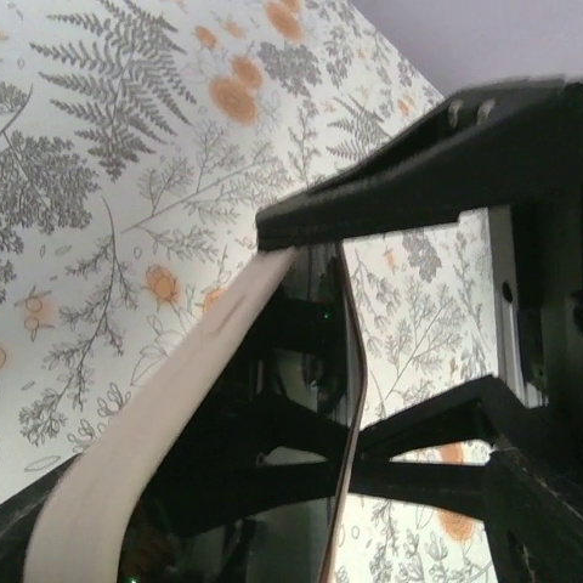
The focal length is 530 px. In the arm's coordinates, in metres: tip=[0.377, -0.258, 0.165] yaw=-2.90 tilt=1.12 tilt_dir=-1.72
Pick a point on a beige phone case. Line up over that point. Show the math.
Beige phone case: at (91, 503)
Spot straight below the gripper: (50, 548)
Gap right in the image ≈ -0.040 m (measured in the arm's xy plane; from this camera angle, the point appears right of the landing spot)
Gap up in the image ≈ -0.009 m (measured in the arm's xy plane; from this camera angle, the point appears above the landing spot)
Image right, in the arm's axes = (cos(yaw), sin(yaw)) = (cos(-2.90), sin(-2.90)) = (-0.971, -0.239)
Image up, in the arm's axes = (-sin(yaw), cos(yaw)) = (0.239, -0.971)
Move = gap right * image right + gap up * image up = -0.040 * (-0.971, -0.239) + (-0.009) * (0.239, -0.971) = (0.037, 0.018) m
Goal = tip + move = (0.377, -0.258) + (0.037, 0.018) = (0.414, -0.240) m
Distance to move = sqrt(0.037^2 + 0.018^2) = 0.041 m
Lined up before the move (within 0.02 m)? 0.041 >= 0.02, so no
